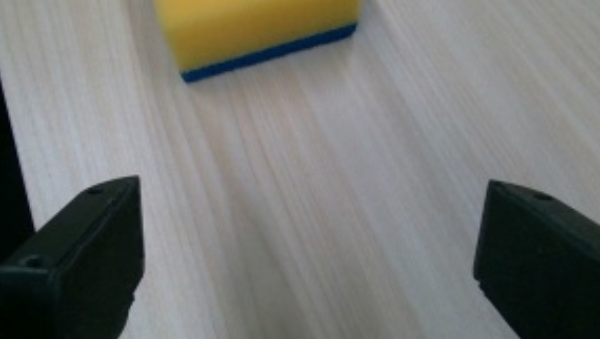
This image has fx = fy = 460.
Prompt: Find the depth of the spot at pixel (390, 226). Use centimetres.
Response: approx. 15.3 cm

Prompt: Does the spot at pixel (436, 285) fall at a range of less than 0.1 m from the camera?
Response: no

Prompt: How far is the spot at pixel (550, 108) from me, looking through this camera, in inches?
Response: approx. 6.6 in

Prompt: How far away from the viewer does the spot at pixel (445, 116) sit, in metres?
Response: approx. 0.167 m

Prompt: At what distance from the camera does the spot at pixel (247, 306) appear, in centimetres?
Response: approx. 14.4 cm

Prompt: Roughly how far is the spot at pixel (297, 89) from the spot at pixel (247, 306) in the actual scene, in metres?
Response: approx. 0.079 m

